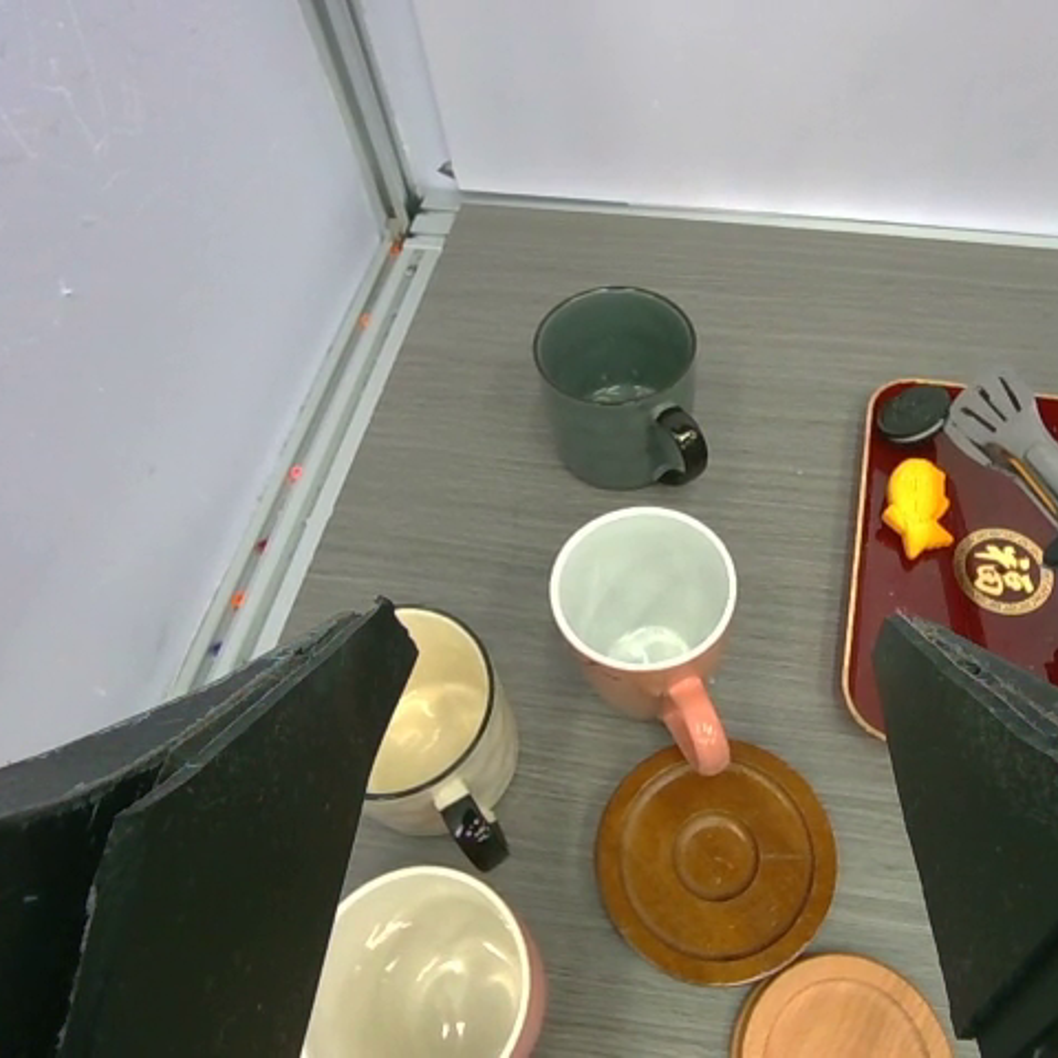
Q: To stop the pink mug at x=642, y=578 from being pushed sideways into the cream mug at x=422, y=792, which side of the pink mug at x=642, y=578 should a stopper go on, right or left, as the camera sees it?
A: Left
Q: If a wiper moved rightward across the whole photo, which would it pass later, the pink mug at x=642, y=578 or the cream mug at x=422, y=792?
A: The pink mug
